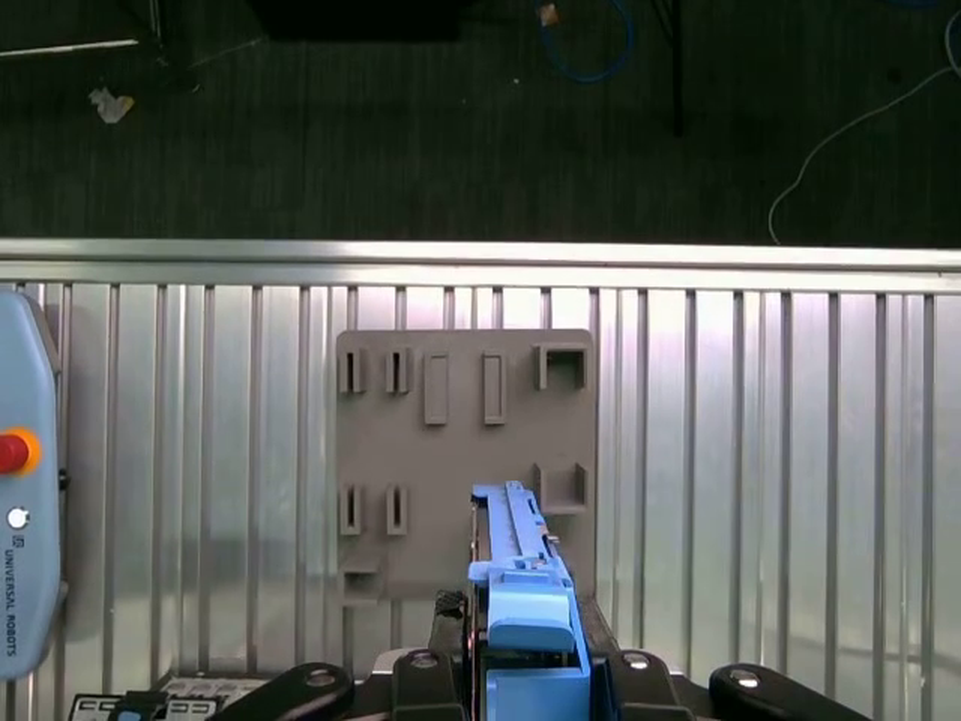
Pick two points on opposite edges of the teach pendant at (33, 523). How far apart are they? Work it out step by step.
True span: about 28.2 cm
Opposite edges: (33, 299), (33, 670)
Span in pixels = 670 - 299 = 371 px
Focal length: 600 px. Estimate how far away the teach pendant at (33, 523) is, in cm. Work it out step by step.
Distance from the camera = focal length * true span / span in pixels = 600 * 28.2 / 371 = 45.6 cm
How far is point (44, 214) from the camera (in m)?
1.31
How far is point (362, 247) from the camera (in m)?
0.49
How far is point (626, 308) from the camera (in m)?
0.49
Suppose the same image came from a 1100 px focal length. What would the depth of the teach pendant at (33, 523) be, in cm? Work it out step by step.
Distance from the camera = focal length * true span / span in pixels = 1100 * 28.2 / 371 = 83.6 cm
